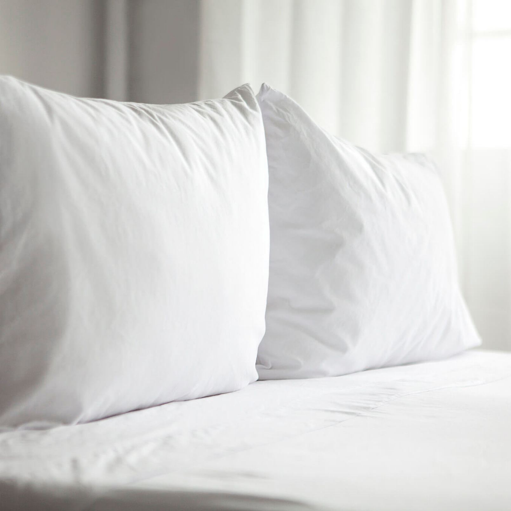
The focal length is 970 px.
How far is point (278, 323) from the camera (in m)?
1.538
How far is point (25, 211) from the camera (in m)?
1.180
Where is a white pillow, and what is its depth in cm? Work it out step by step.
Position in the image: (353, 256)
Opposite edges: (265, 84), (390, 364)
Span in pixels = √((390 − 265)² + (364 − 84)²) = 307 px
Real span ≈ 50.0 cm
Depth = focal length × real span / span in pixels = 970 × 50.0 / 307 = 158.0 cm
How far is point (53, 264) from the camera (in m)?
1.179
